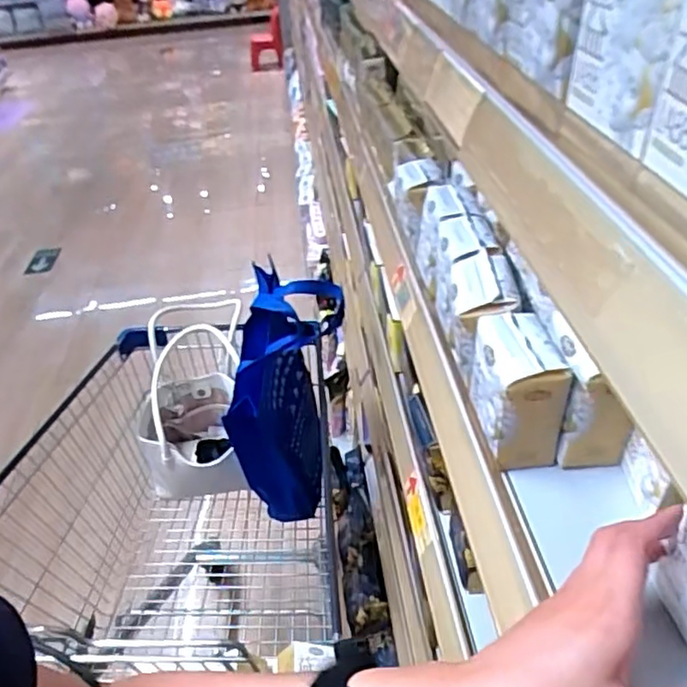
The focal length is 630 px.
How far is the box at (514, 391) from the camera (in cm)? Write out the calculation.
Edges: (528, 313), (512, 470)
Real size ~ 11.7 cm
Apparent size = sqrt((528 - 512)**2 + (470 - 313)**2) = 158 px
Distance = focal length * real size / apparent size = 630 * 11.7 / 158 = 46.7 cm
